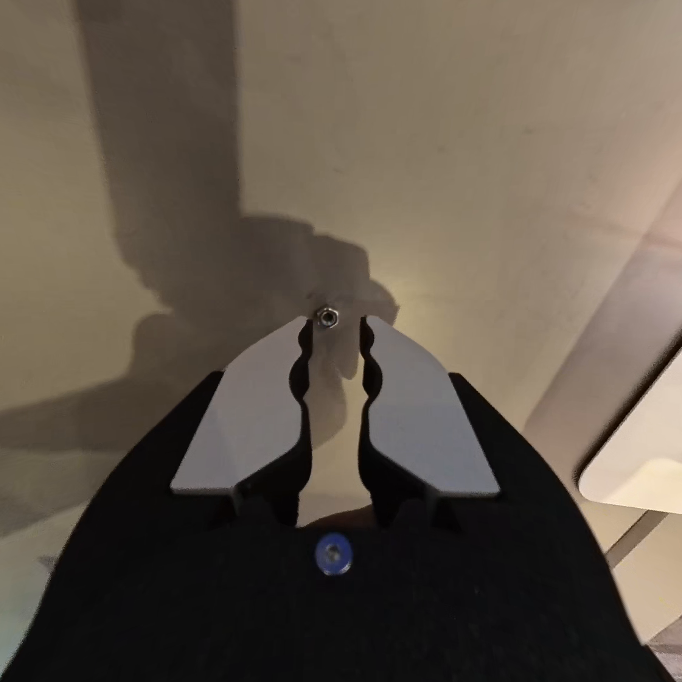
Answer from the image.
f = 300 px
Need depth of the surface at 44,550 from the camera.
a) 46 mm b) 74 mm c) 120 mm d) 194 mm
d) 194 mm
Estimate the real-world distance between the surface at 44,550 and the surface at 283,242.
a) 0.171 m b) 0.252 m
b) 0.252 m
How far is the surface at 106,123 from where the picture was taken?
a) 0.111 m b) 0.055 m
a) 0.111 m
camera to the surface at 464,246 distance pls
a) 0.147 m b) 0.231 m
a) 0.147 m
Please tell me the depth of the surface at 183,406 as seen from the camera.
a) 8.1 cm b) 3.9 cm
a) 8.1 cm
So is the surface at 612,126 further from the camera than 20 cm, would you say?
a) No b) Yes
a) No
